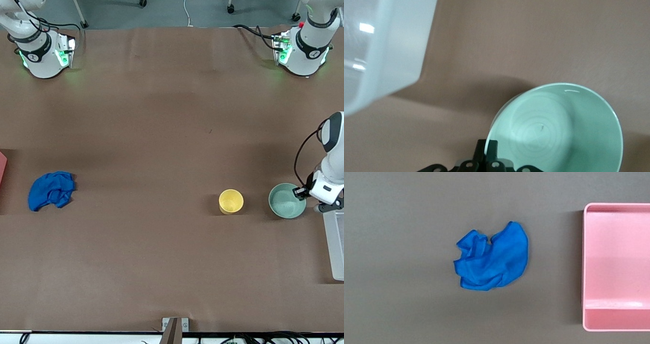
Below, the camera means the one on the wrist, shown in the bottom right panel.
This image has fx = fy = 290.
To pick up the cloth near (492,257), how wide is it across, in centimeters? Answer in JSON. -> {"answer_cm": 16}
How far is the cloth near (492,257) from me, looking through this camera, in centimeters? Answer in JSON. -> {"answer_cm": 61}
